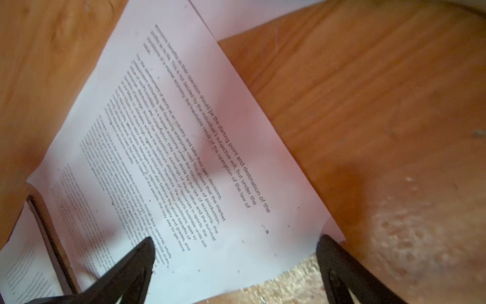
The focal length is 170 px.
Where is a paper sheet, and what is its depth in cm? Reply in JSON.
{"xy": [169, 162], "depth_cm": 13.5}
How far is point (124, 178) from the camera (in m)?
0.158
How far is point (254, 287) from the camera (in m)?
0.116
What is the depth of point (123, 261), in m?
0.074
